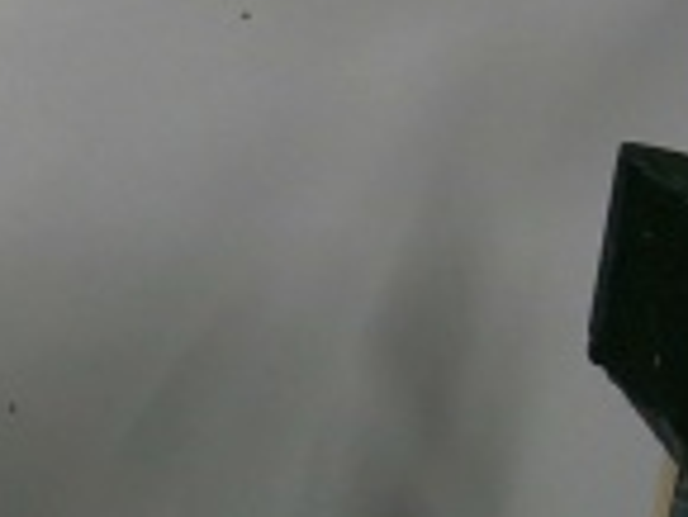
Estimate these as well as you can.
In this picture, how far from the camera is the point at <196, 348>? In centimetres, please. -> 15.0 centimetres
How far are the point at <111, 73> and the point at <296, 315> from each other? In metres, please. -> 0.056 metres
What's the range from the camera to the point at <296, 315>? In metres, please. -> 0.155 metres
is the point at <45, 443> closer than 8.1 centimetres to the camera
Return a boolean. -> false
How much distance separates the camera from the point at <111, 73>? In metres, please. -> 0.175 metres
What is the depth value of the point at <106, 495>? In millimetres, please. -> 137 millimetres
